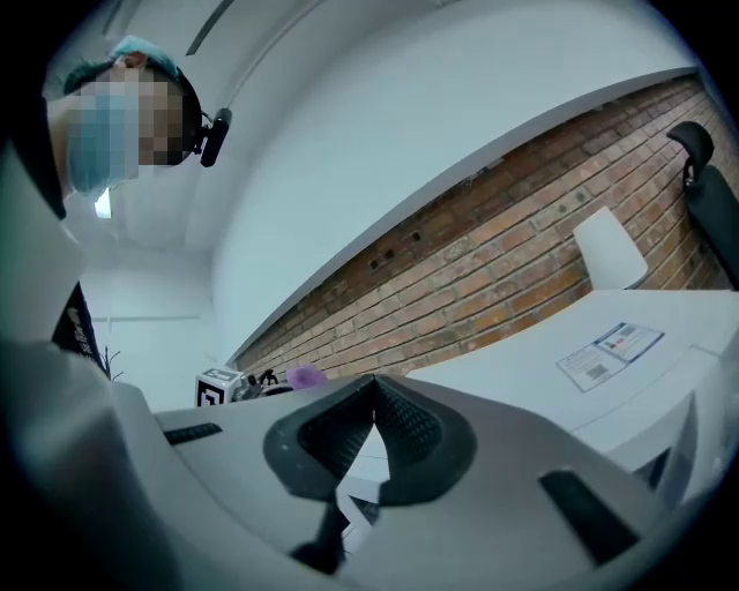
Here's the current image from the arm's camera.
[INFO] deeper object, the point at <234, 170> vs the point at <523, 218>: the point at <234, 170>
[INFO] the point at <222, 291> camera distance: 64 in
[INFO] range to the point at <495, 320>: 18 in
[INFO] the point at <330, 393> depth value: 3 in
